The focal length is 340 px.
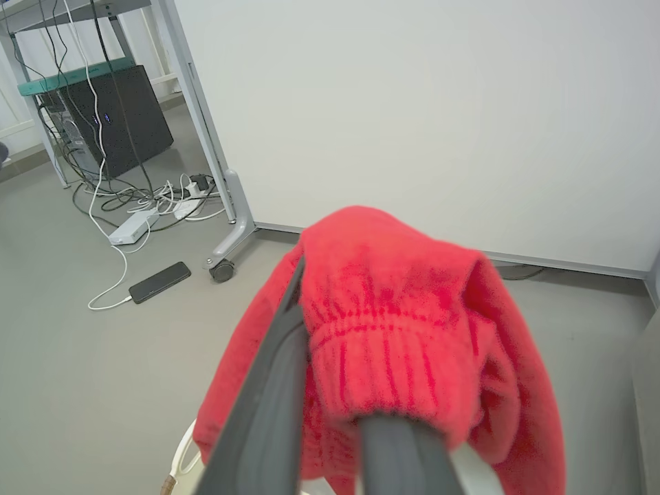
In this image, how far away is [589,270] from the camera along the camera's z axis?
0.65 meters

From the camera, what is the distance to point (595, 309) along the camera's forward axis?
64.5 centimetres

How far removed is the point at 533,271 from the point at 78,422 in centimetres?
98.3

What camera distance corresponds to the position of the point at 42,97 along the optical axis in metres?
1.33

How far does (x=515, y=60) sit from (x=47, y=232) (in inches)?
64.84

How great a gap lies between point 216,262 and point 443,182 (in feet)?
1.91

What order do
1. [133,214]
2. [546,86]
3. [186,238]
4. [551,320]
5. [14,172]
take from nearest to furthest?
1. [546,86]
2. [551,320]
3. [186,238]
4. [133,214]
5. [14,172]

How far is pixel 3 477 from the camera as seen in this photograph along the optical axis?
1.812 ft

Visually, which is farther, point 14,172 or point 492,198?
point 14,172

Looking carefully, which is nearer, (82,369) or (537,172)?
(537,172)

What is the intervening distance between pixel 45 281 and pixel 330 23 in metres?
1.11

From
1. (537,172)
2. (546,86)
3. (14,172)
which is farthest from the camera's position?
(14,172)

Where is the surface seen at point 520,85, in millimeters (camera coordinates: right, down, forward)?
(301, -256, 515)

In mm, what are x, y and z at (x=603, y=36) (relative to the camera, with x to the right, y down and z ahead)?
(379, -293, 438)

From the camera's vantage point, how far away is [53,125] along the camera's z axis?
4.891 feet

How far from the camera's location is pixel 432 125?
60.9 centimetres

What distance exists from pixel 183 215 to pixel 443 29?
104.0 centimetres

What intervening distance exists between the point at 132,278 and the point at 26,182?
5.221 feet

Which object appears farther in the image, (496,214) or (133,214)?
(133,214)

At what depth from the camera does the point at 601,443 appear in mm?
463

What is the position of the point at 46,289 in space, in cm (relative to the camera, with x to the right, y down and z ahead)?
(-85.7, 12.6, 100.0)

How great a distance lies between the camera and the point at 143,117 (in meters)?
1.83

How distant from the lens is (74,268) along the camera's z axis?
106.8 centimetres
